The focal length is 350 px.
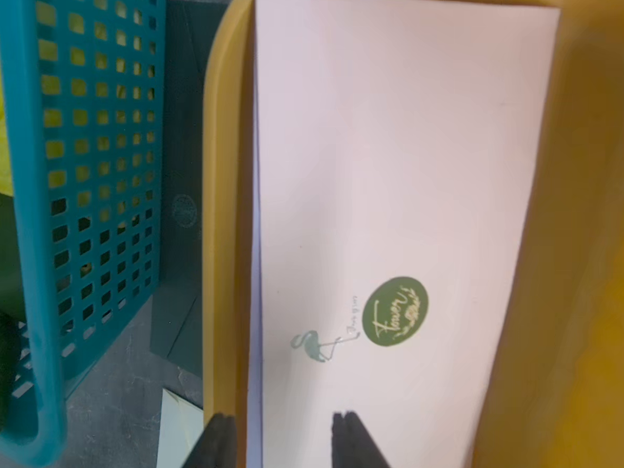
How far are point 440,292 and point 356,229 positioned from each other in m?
0.05

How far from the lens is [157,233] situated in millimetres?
213

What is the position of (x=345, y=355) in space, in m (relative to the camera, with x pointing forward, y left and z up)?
(0.148, -0.013, -0.046)

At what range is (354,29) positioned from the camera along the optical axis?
10.9 cm

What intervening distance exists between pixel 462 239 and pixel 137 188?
16.0 centimetres

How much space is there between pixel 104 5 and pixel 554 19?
0.548ft

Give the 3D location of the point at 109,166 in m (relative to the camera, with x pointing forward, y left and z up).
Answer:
(0.154, 0.093, 0.029)

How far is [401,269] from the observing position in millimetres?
145

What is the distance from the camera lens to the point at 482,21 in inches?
4.80

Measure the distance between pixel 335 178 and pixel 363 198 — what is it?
0.01 metres

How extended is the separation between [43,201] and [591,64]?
0.643 ft

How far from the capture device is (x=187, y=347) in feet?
0.80

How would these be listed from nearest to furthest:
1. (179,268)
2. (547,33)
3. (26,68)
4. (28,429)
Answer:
(26,68), (547,33), (28,429), (179,268)

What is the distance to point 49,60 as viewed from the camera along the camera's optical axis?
0.357ft

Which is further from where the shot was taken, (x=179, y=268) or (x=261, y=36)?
(x=179, y=268)

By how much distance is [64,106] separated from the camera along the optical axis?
119 millimetres

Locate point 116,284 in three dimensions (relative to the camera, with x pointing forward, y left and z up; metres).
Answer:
(0.177, 0.103, -0.025)

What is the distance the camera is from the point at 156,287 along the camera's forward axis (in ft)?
0.78

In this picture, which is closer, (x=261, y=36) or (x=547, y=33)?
(x=261, y=36)

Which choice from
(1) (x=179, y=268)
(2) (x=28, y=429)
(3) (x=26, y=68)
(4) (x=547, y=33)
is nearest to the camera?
(3) (x=26, y=68)

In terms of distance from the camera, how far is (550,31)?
132 millimetres

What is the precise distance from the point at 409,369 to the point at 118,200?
0.16m

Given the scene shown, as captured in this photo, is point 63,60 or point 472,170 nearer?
point 63,60
